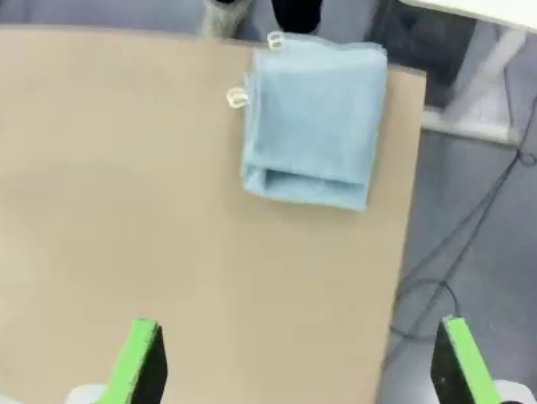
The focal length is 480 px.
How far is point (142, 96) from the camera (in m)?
0.681
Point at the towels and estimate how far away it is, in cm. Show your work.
Pixel: (314, 125)
Edges: (245, 112), (379, 129)
Apparent size = sqrt((379 - 245)**2 + (129 - 112)**2) = 135 px
Real size ~ 18.0 cm
Distance = focal length * real size / apparent size = 480 * 18.0 / 135 = 64.0 cm
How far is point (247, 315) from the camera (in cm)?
62.9
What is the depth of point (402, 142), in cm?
64.7
